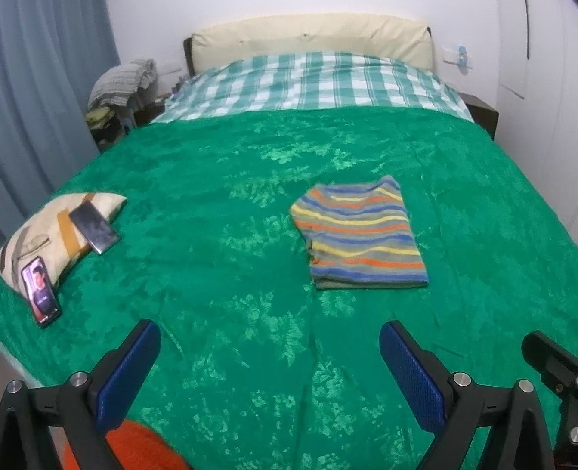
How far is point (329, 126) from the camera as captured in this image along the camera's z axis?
86.7 cm

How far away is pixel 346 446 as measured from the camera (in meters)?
0.229

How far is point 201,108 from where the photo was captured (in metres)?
1.318

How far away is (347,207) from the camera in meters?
0.525

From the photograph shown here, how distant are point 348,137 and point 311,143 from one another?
0.130 metres

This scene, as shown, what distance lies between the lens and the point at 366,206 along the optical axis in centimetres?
52.1

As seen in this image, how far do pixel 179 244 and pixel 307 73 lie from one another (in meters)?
1.270

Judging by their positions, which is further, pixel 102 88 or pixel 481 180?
pixel 102 88

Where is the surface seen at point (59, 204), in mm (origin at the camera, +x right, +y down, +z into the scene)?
(-689, -103, 576)

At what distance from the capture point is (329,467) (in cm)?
21.3

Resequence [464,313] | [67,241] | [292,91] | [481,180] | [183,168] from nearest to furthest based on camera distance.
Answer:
1. [464,313]
2. [67,241]
3. [481,180]
4. [183,168]
5. [292,91]

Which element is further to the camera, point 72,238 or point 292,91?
point 292,91

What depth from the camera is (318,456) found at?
0.225 metres

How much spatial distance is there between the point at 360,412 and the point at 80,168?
6.835ft

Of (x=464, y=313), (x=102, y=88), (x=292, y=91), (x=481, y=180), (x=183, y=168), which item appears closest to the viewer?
(x=464, y=313)

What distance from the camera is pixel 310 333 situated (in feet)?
1.129

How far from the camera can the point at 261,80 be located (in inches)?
53.01

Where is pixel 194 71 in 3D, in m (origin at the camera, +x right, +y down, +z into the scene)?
(-0.679, -1.243, 1.633)

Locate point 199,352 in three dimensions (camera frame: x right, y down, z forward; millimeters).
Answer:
(-124, 165, 333)

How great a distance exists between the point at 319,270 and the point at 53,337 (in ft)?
1.754

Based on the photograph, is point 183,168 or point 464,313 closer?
point 464,313

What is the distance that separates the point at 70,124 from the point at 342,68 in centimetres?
184.1

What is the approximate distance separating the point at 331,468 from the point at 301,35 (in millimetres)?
1892
